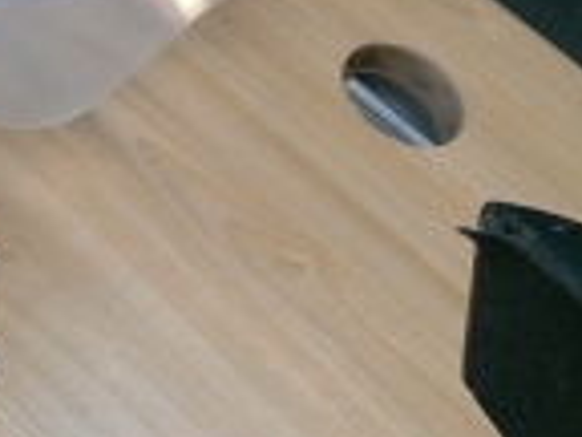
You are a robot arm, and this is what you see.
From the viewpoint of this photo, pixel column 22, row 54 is 0.23 meters away.
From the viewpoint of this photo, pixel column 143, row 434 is 0.23 meters away.
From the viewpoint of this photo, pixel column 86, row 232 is 0.25 meters away.
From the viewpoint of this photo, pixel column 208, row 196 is 0.28 meters away.
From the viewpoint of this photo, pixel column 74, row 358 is 0.23 meters away.
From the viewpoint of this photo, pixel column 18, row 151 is 0.26 meters away.
